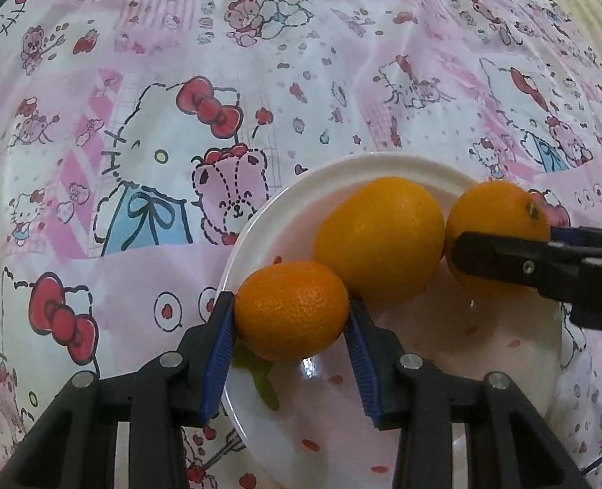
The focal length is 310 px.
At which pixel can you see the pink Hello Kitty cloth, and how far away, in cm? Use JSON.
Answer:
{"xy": [187, 81], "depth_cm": 18.6}

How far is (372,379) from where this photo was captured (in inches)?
3.01

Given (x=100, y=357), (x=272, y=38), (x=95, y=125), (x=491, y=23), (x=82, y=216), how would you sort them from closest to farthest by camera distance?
(x=100, y=357) < (x=82, y=216) < (x=95, y=125) < (x=272, y=38) < (x=491, y=23)

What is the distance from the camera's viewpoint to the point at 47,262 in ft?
0.390

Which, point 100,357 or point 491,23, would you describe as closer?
point 100,357

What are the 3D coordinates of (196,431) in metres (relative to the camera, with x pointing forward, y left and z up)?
(0.120, 0.048, -0.090)

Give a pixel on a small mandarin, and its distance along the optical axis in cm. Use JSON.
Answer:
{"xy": [292, 309], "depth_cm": 9.8}

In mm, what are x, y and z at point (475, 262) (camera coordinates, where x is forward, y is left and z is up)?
(112, -72, -8)

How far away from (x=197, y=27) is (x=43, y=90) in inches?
6.01

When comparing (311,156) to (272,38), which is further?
(272,38)

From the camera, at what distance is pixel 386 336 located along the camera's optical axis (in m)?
0.093

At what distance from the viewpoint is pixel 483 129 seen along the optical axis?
205 mm

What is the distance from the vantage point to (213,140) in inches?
6.76

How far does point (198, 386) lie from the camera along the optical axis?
0.070m

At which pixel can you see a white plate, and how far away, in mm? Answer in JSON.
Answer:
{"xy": [345, 436], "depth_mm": 128}

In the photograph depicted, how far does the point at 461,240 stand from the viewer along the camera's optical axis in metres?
0.118

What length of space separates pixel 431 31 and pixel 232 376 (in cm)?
35.8

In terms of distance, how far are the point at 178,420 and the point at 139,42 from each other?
28.3 cm

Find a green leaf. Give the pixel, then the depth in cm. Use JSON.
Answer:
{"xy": [262, 378], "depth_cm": 12.7}

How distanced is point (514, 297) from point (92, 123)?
0.899ft

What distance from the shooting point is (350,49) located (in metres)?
0.217
